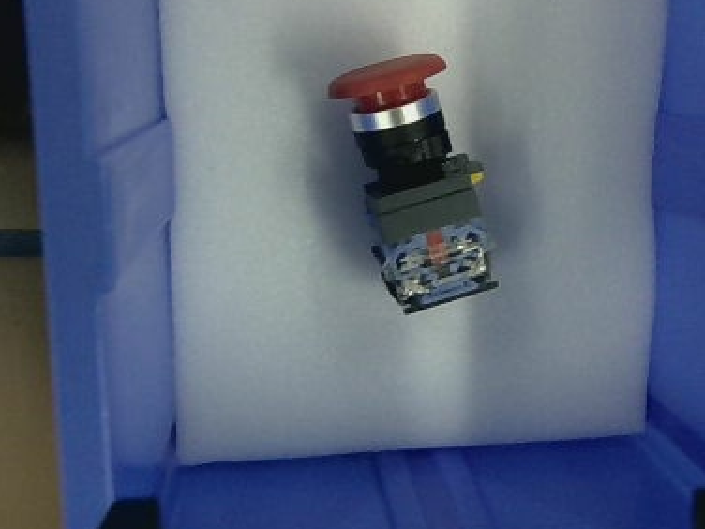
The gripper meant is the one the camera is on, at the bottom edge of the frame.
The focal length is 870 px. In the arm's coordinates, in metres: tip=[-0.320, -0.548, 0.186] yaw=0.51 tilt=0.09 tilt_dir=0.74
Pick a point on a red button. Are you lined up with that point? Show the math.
Red button: at (407, 186)
Spot straight below the gripper: (352, 323)
Gap right in the image: about 0.017 m
Gap up in the image: about 0.050 m
Image right, in the arm's axes = (cos(yaw), sin(yaw)) = (cos(0.51), sin(0.51)) = (0.873, 0.488)
Image up, in the arm's axes = (-sin(yaw), cos(yaw)) = (-0.488, 0.873)
Move = gap right * image right + gap up * image up = 0.017 * (0.873, 0.488) + 0.050 * (-0.488, 0.873) = (-0.010, 0.052) m
Goal = tip + move = (-0.320, -0.548) + (-0.010, 0.052) = (-0.330, -0.496) m
Distance to move = sqrt((-0.010)^2 + 0.052^2) = 0.053 m
Lined up (within 0.02 m)? 0.053 >= 0.02, so no
